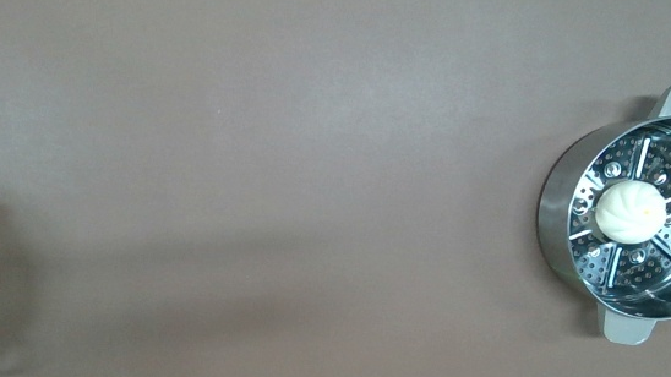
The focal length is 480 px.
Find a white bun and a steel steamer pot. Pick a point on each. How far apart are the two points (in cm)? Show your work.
White bun: pixel (629, 209), depth ≈ 58.3 cm
Steel steamer pot: pixel (561, 245), depth ≈ 57.0 cm
Offset across the image ≈ 10.3 cm
Depth offset = 58.3 - 57.0 = 1.3 cm
Straight-line distance = √(offset across the image² + depth offset²) = √(10.3² + 1.3²) = 10.4 cm
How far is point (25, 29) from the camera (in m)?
0.567
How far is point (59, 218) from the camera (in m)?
0.608
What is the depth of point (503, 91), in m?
0.583
